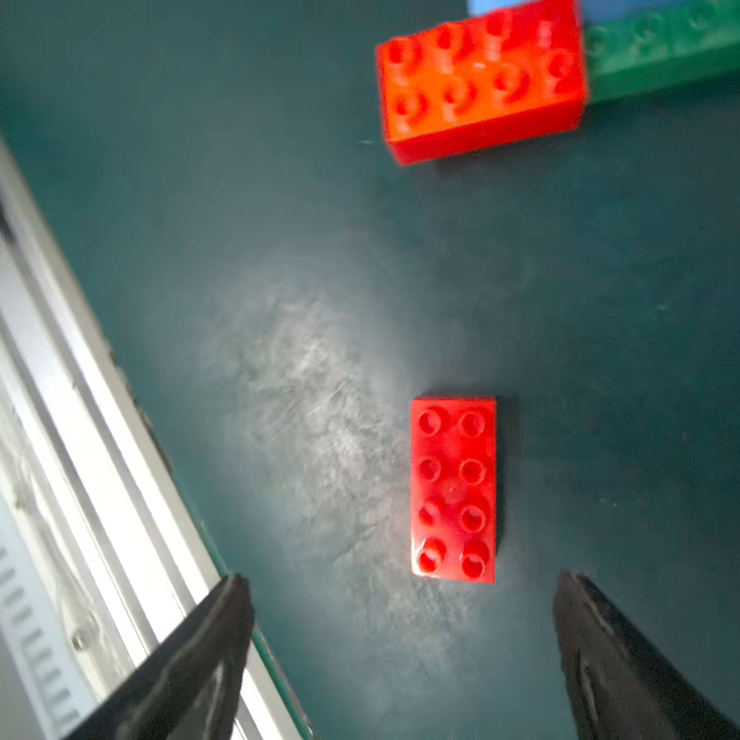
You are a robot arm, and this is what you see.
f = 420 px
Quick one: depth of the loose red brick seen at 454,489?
Close to 6.3 inches.
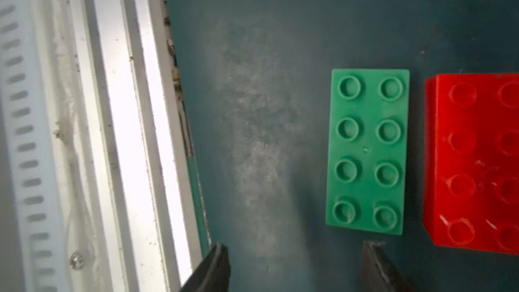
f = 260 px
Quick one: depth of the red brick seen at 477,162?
Close to 3.8 inches.
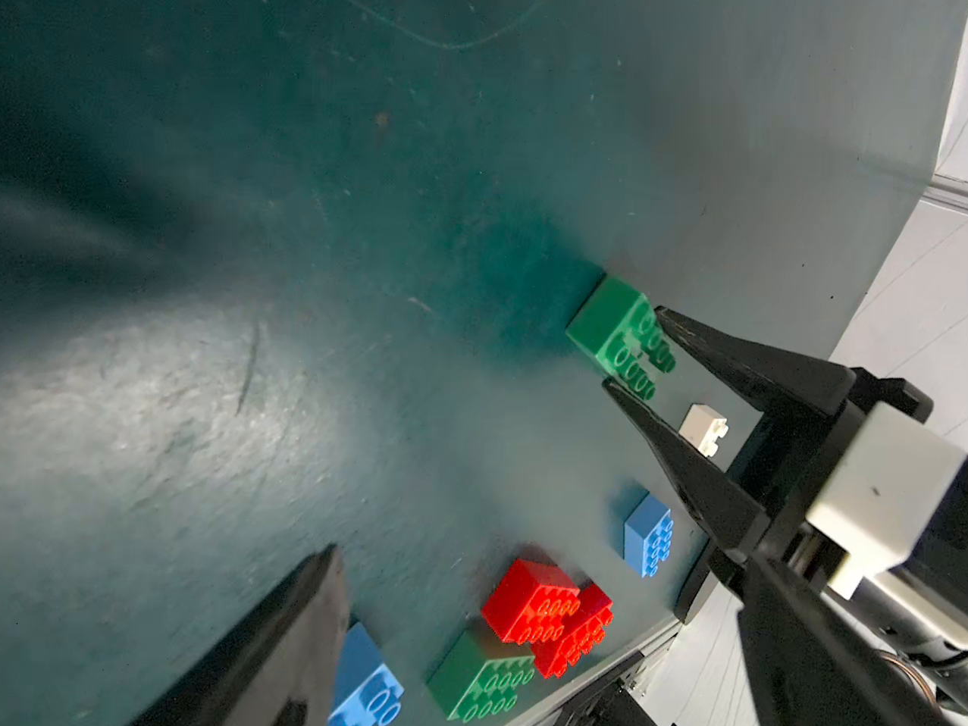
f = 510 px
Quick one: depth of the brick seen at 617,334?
Close to 8.2 inches.
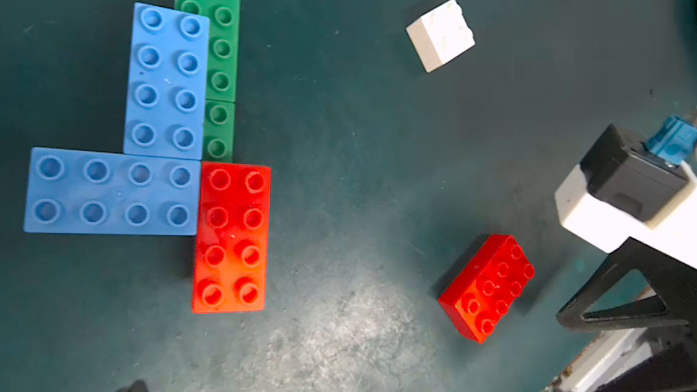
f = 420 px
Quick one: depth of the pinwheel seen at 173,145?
Close to 7.1 inches.
